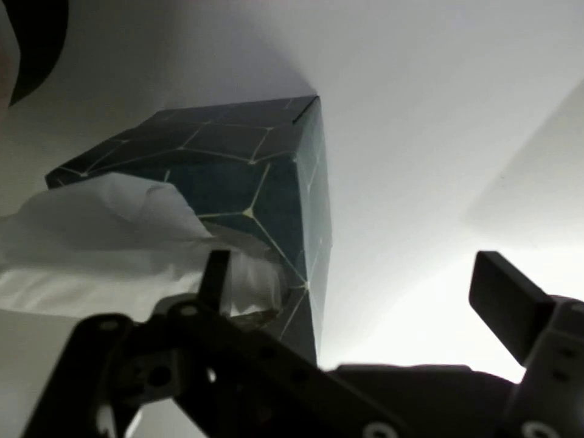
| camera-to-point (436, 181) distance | 0.308 m |
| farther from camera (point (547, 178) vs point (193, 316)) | point (547, 178) |
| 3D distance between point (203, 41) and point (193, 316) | 0.223 m |
